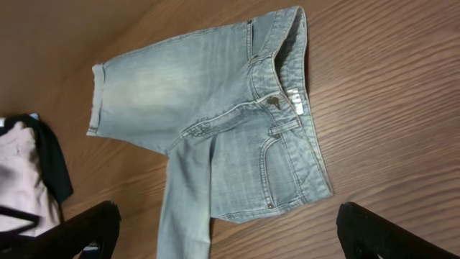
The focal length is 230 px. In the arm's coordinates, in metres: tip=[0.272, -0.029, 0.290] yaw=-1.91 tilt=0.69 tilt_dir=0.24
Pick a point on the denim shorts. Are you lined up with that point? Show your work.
Denim shorts: at (202, 99)
Going straight down, the gripper lands at: (306, 174)
Gap right in the image ~ -0.197 m
Gap up in the image ~ 0.141 m
Image right, in the arm's axes = (cos(yaw), sin(yaw)) = (cos(-1.91), sin(-1.91)) = (-0.333, -0.943)
Image up, in the arm's axes = (-sin(yaw), cos(yaw)) = (0.943, -0.333)
Move = gap right * image right + gap up * image up = -0.197 * (-0.333, -0.943) + 0.141 * (0.943, -0.333) = (0.199, 0.139) m
Target = tip + move = (0.272, -0.029) + (0.199, 0.139) = (0.471, 0.110) m
Distance to move = sqrt(0.199**2 + 0.139**2) = 0.243 m
Lined up (within 0.02 m)? 0.243 >= 0.02, so no
